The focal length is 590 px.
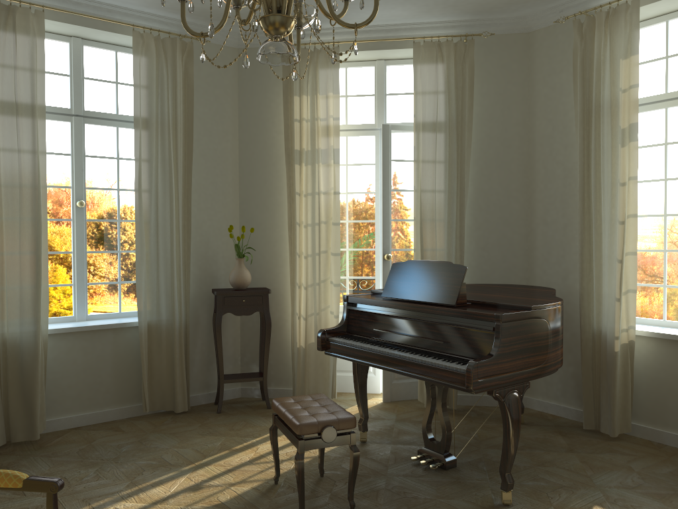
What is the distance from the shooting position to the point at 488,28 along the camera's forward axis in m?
5.44

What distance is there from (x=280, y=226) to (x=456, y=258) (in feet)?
5.72

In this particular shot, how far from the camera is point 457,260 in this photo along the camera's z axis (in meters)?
5.39

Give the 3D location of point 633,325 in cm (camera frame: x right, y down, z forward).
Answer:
(228, 55, 454)

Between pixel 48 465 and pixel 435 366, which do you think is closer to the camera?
pixel 435 366

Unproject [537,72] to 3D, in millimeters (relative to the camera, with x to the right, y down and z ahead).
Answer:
(1815, -1663, 5373)

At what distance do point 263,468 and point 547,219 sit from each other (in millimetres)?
3263

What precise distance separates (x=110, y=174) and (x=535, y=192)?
12.9 feet

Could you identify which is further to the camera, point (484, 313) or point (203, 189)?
point (203, 189)

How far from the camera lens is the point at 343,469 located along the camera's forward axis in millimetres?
4053

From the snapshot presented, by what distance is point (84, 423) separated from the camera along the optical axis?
5032 mm

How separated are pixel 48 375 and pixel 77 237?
1219mm

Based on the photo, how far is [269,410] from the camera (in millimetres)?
5458

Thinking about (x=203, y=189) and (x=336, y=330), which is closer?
(x=336, y=330)

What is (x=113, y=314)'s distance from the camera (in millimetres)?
5471

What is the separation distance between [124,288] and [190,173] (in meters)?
1.27

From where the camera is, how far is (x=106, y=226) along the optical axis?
5.44m

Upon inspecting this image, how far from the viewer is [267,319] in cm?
547

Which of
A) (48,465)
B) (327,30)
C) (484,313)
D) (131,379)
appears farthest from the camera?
(327,30)

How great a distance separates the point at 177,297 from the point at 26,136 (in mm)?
1804

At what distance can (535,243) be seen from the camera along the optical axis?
5421mm

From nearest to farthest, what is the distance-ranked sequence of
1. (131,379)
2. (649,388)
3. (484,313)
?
(484,313) → (649,388) → (131,379)

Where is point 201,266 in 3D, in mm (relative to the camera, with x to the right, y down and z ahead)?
(-1325, 112, 5662)
